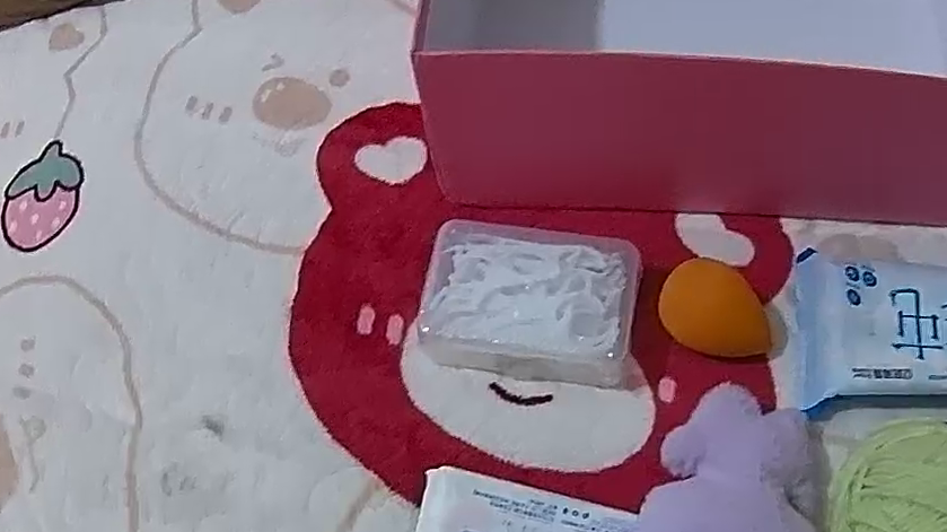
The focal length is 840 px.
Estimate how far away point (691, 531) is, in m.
0.31
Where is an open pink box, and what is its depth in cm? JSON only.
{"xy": [736, 137], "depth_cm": 35.0}
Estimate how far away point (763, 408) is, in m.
0.37
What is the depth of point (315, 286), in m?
0.38
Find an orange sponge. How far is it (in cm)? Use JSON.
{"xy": [715, 307], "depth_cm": 36.3}
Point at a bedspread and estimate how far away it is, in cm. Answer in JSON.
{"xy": [1, 352], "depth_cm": 36.8}
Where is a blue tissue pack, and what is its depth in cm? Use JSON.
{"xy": [919, 341], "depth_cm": 36.7}
